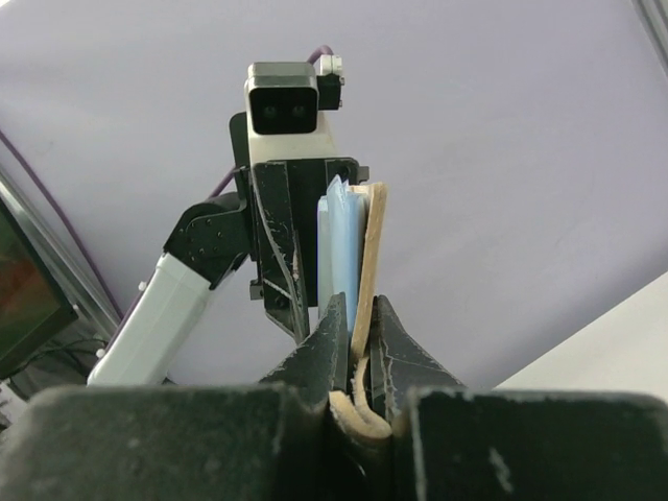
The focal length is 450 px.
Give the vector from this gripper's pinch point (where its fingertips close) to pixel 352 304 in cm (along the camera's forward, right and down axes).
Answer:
(-2.8, -0.4, -0.3)

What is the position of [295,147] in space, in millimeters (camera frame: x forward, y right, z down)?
(303, -25, -68)

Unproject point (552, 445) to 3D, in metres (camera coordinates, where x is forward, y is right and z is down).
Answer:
(0.030, 0.015, 0.014)

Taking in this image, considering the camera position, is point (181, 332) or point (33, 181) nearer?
point (181, 332)

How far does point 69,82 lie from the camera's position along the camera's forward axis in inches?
27.88

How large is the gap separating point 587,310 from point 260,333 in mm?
583

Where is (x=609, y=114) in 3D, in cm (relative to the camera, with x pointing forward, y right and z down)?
(73.1, 46.8, -23.2)

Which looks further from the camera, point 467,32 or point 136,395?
point 467,32

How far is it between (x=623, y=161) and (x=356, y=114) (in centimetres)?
47.0

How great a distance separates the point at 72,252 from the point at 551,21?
85.4cm

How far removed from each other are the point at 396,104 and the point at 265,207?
51.1cm

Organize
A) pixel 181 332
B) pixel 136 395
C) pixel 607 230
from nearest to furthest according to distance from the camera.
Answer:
pixel 136 395 < pixel 181 332 < pixel 607 230

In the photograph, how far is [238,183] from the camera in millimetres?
380

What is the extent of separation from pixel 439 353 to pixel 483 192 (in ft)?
0.957

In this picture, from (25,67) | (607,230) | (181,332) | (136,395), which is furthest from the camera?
(607,230)

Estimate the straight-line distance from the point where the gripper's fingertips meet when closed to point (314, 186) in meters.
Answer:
0.158

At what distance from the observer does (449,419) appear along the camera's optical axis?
0.032 meters

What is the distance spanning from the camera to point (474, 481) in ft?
0.095

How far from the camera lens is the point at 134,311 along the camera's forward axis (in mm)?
424

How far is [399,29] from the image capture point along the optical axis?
705 mm

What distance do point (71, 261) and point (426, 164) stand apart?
0.586 m

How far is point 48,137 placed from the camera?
2.365 ft

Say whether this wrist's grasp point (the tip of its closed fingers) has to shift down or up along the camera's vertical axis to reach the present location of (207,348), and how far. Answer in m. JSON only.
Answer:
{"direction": "down", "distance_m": 0.147}

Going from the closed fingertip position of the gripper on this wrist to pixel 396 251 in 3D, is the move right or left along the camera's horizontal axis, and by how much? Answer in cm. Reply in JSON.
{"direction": "right", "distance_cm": 9.7}

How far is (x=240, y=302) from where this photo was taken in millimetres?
765

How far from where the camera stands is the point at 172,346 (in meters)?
0.432

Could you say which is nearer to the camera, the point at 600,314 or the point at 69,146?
the point at 69,146
